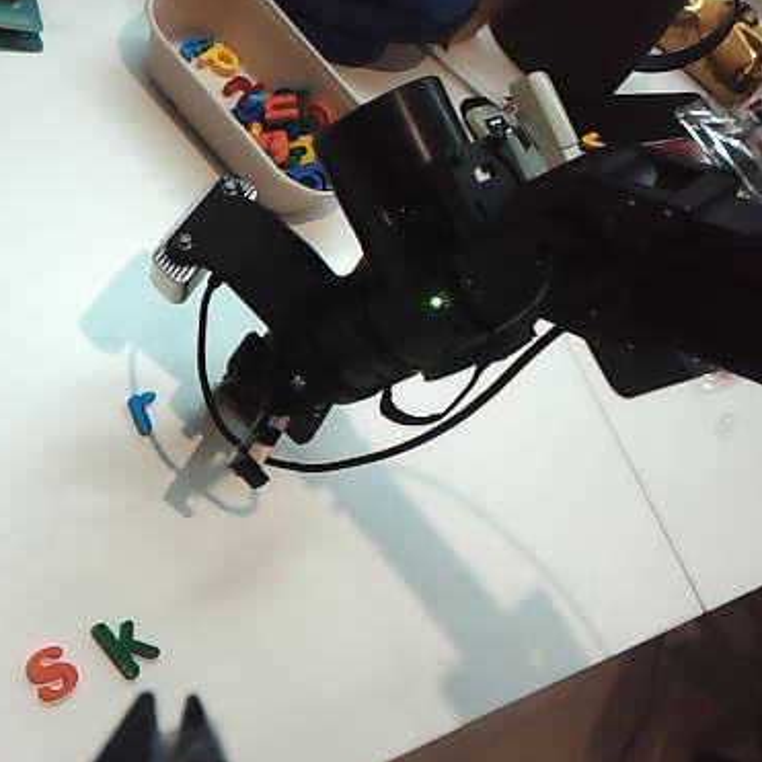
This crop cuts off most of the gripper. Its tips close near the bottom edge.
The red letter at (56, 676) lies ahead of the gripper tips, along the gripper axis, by 24.5 centimeters.
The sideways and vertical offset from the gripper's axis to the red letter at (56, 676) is 8.8 centimeters left and 26.5 centimeters down.
